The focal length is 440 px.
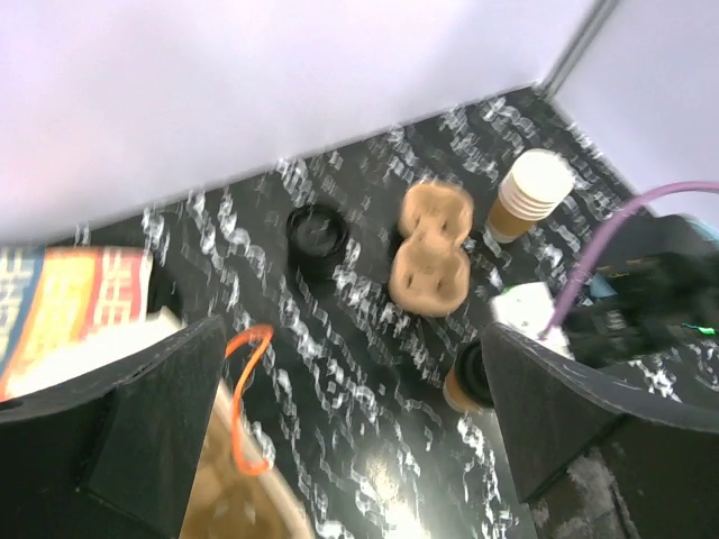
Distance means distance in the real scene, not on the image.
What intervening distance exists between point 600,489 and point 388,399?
54.2 centimetres

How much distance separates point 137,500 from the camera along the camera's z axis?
0.298ft

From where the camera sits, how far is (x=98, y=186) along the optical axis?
0.591 metres

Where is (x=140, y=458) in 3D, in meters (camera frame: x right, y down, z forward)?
(-0.047, 0.039, 0.092)

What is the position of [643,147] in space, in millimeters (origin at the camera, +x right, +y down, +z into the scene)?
(558, -249, 858)

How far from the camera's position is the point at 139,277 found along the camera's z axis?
0.583 metres

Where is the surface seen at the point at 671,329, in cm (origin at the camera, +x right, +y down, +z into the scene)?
(24.0, 4.3, 33.5)

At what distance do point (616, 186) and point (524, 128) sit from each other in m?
0.214

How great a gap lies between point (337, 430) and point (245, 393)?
13.1cm

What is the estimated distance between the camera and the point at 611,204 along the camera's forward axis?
831mm

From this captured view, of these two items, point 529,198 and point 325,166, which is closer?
point 529,198

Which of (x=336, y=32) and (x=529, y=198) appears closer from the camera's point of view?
(x=336, y=32)

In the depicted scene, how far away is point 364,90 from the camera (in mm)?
703

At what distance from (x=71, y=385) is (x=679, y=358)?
0.845 m

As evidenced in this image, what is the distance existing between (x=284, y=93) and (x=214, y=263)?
267mm

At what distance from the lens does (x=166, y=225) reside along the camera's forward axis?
670 millimetres

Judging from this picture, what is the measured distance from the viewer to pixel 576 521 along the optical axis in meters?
0.085

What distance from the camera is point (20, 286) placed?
55.0 centimetres

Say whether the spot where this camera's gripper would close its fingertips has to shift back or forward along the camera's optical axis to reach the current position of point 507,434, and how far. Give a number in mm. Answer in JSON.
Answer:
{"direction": "back", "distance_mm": 24}

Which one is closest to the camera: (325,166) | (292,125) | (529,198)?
(529,198)

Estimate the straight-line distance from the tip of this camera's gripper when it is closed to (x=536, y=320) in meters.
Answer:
0.247

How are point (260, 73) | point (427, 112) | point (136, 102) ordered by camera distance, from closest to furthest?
1. point (136, 102)
2. point (260, 73)
3. point (427, 112)

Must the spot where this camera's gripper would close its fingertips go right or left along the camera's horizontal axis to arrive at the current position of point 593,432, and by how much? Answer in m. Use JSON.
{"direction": "right", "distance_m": 0.044}

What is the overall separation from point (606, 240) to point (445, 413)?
1.165 ft

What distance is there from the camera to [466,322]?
0.672m

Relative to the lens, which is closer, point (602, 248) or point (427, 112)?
point (602, 248)

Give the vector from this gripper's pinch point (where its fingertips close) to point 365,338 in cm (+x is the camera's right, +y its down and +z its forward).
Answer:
(0.9, 7.5, 48.7)
